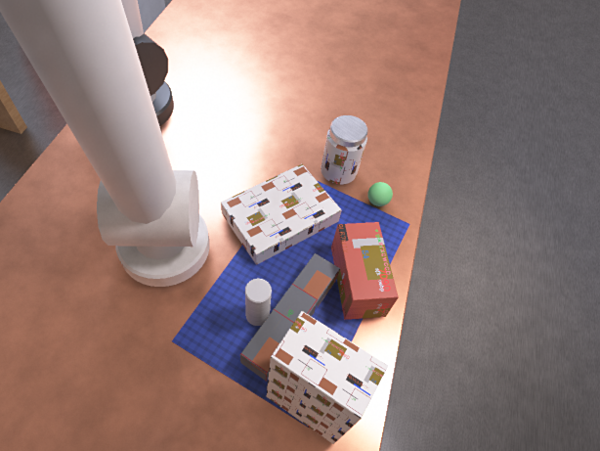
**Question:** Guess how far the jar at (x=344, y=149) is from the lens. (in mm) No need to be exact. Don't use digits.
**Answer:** seven hundred thirty millimetres

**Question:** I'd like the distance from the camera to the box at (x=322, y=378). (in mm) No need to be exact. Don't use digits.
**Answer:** four hundred forty-one millimetres

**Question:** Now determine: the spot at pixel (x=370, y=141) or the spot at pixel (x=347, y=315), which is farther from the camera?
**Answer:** the spot at pixel (x=370, y=141)

